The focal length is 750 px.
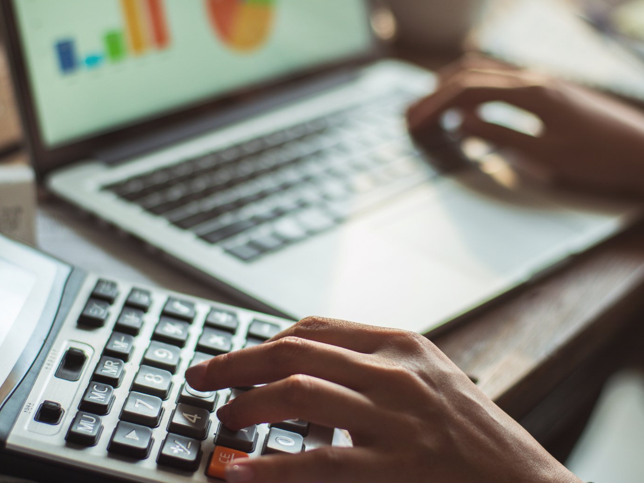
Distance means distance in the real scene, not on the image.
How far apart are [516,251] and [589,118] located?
0.61ft

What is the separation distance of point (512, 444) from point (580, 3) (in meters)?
0.81

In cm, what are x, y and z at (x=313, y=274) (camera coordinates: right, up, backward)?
(-1, -2, -51)

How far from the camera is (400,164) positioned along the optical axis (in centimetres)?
66

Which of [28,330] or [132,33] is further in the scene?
[132,33]

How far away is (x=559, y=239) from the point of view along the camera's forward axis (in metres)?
0.61

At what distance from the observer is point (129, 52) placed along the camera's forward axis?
24.8 inches

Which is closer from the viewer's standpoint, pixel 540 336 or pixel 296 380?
pixel 296 380

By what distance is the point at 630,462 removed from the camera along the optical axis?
1.45 m

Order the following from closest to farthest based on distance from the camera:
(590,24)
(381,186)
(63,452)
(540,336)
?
(63,452) → (540,336) → (381,186) → (590,24)

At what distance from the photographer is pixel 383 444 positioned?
0.37m

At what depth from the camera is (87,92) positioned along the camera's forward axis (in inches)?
23.8

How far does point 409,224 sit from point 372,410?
0.78 ft

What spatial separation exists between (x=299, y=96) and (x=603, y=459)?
1069 mm

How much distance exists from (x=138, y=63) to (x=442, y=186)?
28 centimetres

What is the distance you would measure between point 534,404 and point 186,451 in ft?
0.84

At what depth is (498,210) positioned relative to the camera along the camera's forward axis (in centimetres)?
63

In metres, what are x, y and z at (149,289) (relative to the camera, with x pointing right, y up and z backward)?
(-0.10, -0.03, -0.45)

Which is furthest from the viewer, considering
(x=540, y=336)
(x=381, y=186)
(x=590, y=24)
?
(x=590, y=24)

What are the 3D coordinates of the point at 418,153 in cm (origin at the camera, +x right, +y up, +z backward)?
(9, 8, -69)

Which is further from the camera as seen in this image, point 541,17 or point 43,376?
point 541,17

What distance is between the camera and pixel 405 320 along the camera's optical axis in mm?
490

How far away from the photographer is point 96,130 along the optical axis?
2.01 feet
